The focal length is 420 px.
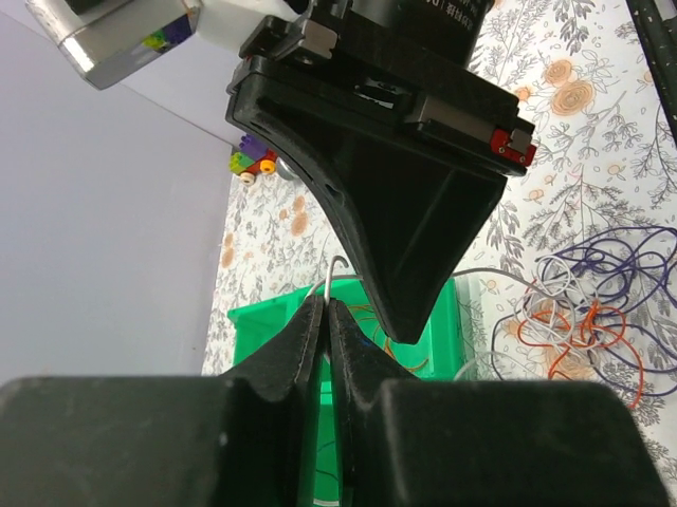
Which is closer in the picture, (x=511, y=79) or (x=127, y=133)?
(x=511, y=79)

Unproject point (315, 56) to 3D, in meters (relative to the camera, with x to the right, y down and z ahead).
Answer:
(-0.004, -0.053, 0.108)

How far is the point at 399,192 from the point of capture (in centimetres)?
14.8

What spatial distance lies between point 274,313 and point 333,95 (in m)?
0.452

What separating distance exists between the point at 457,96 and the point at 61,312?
67.7 cm

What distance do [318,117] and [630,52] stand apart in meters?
0.422

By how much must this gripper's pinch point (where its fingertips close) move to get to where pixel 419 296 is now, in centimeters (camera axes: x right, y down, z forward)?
(3.9, -0.2, 2.4)

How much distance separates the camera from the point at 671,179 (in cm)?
33.6

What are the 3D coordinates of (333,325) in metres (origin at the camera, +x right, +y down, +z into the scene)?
(0.001, 0.019, 0.118)

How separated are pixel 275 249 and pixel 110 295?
28.1 cm

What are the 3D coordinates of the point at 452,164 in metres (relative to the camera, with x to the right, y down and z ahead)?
(0.043, -0.033, 0.146)

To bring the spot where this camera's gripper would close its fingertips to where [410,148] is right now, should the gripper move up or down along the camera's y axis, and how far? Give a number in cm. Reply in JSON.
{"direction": "up", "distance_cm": 5.4}

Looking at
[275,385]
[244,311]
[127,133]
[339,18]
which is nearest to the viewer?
[275,385]

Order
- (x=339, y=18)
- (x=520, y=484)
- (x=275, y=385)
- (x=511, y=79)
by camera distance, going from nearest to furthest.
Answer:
(x=520, y=484), (x=275, y=385), (x=339, y=18), (x=511, y=79)

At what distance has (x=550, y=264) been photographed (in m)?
0.381

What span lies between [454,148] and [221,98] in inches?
30.72

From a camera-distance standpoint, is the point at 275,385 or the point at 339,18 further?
the point at 339,18

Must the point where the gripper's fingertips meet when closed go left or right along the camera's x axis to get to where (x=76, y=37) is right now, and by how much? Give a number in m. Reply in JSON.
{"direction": "left", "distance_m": 0.066}

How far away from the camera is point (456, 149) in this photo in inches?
5.38

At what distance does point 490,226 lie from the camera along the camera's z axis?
0.435 m

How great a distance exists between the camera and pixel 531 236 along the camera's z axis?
402 millimetres

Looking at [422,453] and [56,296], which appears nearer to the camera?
[422,453]

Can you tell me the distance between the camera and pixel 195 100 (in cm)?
82.7

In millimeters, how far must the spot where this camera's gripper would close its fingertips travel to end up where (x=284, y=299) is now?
366

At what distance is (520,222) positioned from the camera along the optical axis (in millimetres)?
413

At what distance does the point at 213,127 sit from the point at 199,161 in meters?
0.083

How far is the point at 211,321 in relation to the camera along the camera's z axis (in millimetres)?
770
